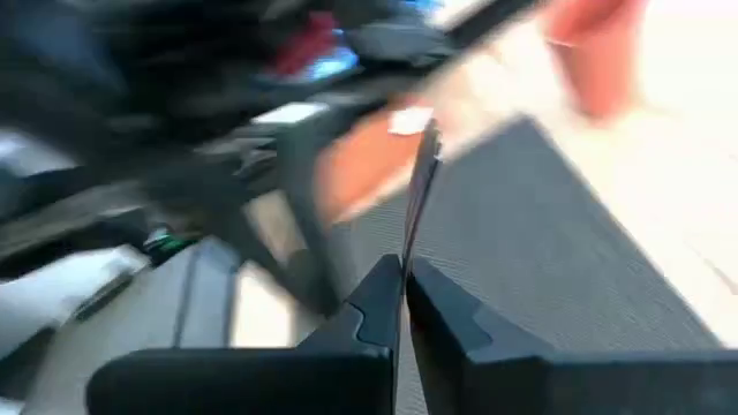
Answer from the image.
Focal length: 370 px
| distance camera to pixel (472, 201) | 39.2cm |
| pixel (701, 62) distance from viewpoint | 32.7cm |
| nearer item, pixel (662, 201) vs pixel (329, 93) | Pixel (329, 93) |
| pixel (443, 233) vs pixel (693, 310) nearer camera | Pixel (693, 310) |
| depth reading for pixel (173, 361) | 3.4cm |
| pixel (662, 201) distance from pixel (443, 233) | 18.5cm |
| 3D distance between pixel (693, 310) and pixel (472, 201) | 19.7cm |
